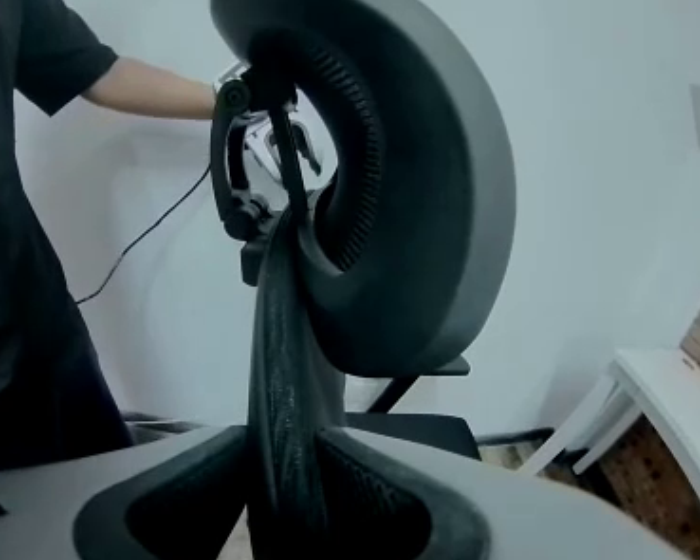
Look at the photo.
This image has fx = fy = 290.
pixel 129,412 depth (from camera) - 32.9 inches
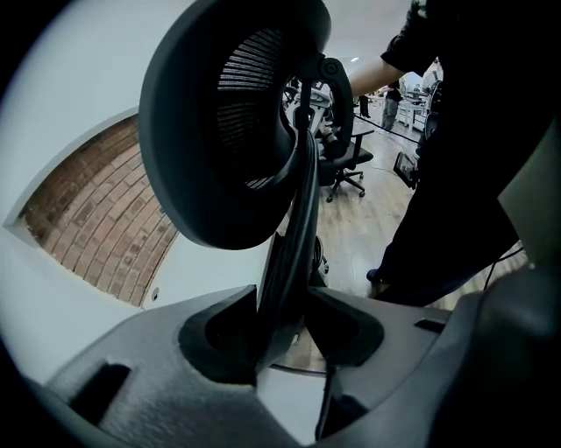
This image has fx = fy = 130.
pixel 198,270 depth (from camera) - 18.6 inches
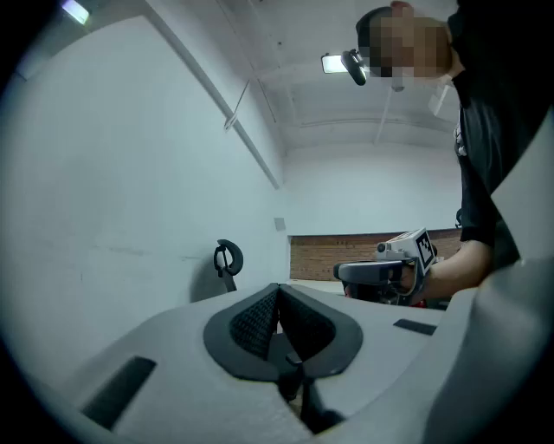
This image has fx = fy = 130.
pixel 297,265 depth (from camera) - 78.3 inches
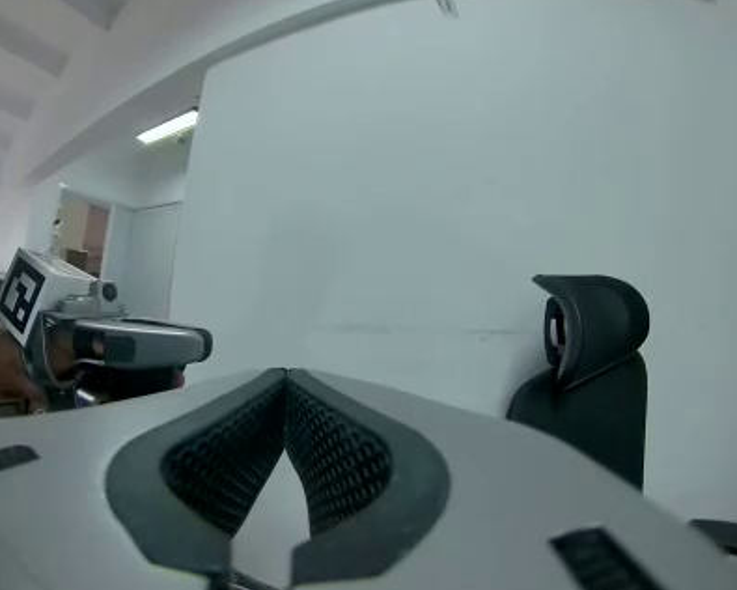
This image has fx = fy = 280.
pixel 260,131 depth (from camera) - 32.8 inches
